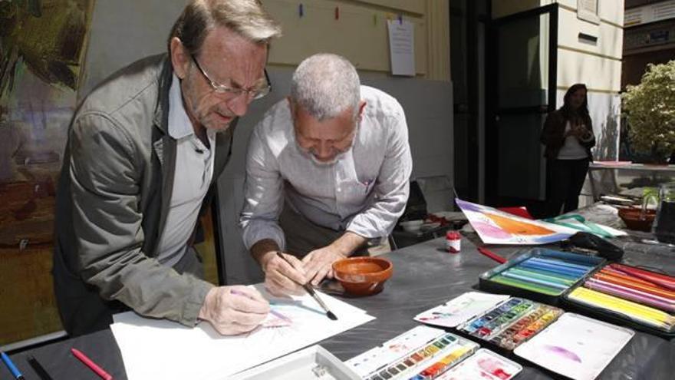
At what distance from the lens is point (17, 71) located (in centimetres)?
188

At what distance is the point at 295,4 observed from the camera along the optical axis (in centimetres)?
289

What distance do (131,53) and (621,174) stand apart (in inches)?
142

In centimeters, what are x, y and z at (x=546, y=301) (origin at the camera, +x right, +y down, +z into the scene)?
(44, 23, 89)

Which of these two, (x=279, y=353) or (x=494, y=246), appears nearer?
(x=279, y=353)

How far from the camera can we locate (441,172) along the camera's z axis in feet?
13.3

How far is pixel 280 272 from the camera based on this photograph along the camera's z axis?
111cm

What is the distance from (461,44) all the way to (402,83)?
1.49 metres

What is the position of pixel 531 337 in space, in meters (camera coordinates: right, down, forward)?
(0.34, 0.26, 0.75)

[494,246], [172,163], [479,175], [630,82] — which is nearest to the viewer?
[172,163]

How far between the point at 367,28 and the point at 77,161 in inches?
111

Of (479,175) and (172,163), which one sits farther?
(479,175)

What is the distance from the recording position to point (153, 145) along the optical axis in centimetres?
102

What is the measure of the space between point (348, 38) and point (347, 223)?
2.07 metres

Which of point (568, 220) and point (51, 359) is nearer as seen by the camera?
point (51, 359)

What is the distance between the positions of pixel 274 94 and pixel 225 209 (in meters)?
0.83

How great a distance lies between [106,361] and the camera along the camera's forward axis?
76 centimetres

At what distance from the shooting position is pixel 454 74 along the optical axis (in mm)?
4684

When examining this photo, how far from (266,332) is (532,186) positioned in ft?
15.8

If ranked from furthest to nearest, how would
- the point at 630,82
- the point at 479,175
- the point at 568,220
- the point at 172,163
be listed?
the point at 630,82
the point at 479,175
the point at 568,220
the point at 172,163

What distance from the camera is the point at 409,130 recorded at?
372 cm

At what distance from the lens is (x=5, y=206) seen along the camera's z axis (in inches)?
74.8

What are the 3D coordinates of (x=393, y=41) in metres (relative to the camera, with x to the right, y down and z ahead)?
(0.46, -1.22, 3.50)
